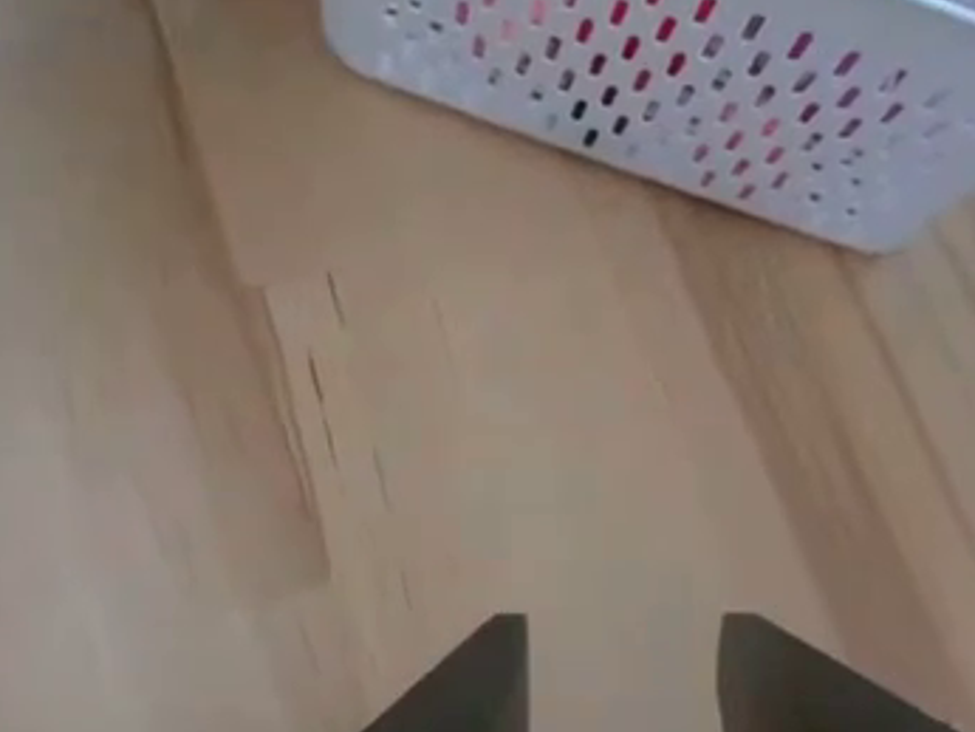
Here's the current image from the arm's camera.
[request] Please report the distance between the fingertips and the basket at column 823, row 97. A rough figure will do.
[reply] The gap is 0.15 meters.
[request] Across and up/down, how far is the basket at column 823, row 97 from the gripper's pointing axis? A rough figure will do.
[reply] You'd move 0.05 meters right and 0.07 meters up.
